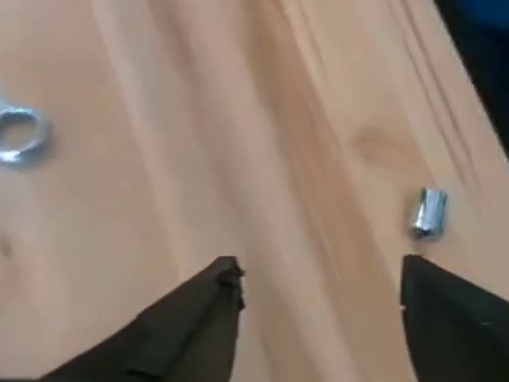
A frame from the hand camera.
lateral gap to the small silver socket: Right: 5.9 centimeters
the small silver socket camera range: 23.4 centimeters
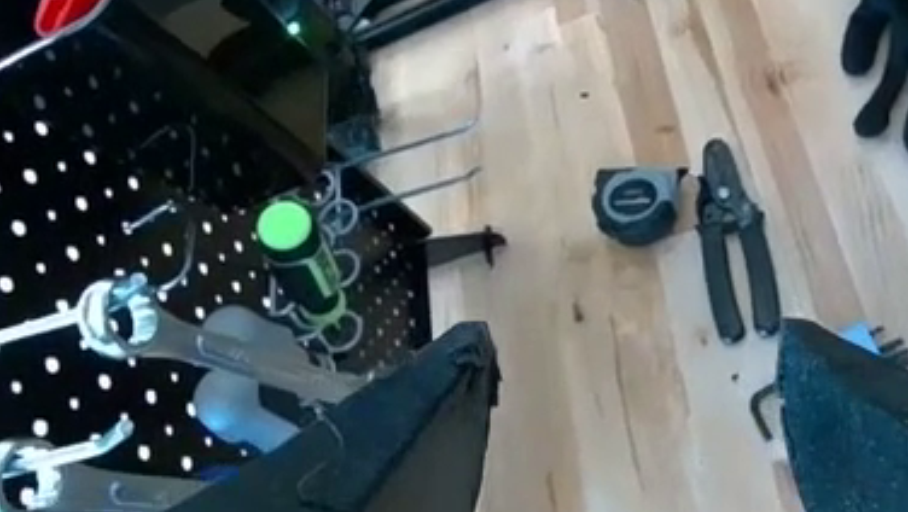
lateral gap to the green-handled driver at 288,240: Left: 12.7 centimeters
the green-handled driver at 288,240 camera range: 31.9 centimeters
